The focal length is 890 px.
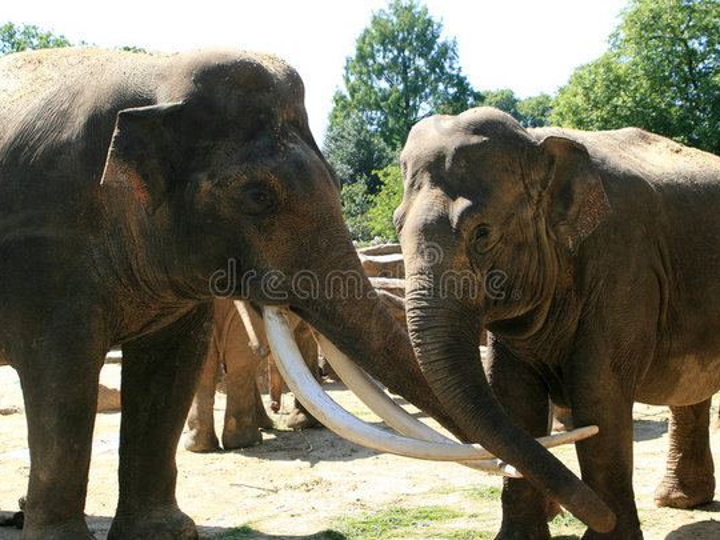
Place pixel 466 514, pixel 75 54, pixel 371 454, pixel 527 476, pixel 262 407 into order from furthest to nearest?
pixel 262 407 → pixel 371 454 → pixel 466 514 → pixel 75 54 → pixel 527 476

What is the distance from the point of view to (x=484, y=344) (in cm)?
1261

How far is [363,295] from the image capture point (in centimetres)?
387

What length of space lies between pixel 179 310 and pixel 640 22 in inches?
970

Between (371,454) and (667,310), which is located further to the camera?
(371,454)

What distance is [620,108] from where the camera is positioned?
1008 inches

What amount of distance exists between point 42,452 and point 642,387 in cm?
313

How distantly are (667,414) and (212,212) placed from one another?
748 centimetres

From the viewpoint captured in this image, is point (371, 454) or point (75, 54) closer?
point (75, 54)

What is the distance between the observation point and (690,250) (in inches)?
191

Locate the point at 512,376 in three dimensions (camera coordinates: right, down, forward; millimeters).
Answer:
(838, 585, 4886)

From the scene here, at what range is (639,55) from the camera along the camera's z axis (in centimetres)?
2592

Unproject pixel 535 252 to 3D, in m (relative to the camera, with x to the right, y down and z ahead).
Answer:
(0.86, -0.09, 4.37)

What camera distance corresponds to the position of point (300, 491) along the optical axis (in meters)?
6.31

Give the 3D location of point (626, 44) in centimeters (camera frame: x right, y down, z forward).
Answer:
(806, -683, 2695)

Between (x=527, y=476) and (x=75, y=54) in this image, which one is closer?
(x=527, y=476)

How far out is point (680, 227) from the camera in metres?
4.85

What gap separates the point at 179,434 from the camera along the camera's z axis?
486 centimetres

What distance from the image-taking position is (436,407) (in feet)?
12.8

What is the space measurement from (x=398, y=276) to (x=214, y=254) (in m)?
11.9

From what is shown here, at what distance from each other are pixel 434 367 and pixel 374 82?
59708 mm

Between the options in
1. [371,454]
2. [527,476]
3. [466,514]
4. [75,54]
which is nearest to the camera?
[527,476]

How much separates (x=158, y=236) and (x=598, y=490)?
2.41m
